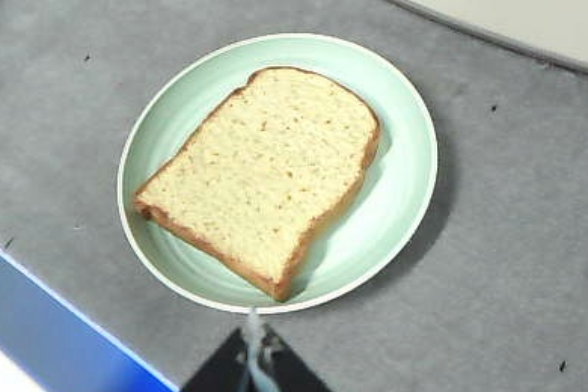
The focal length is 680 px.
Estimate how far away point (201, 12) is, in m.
0.522
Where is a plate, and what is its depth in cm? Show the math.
Location: (388, 208)
Edge pixels: (118, 173), (434, 173)
Apparent span = 434 - 118 = 316 px
Actual span ≈ 19.6 cm
Depth = focal length * actual span / apparent span = 680 * 19.6 / 316 = 42.2 cm
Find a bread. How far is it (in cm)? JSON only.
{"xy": [275, 163], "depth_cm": 41.5}
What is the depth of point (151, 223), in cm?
42.8
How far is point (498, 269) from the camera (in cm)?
38.4
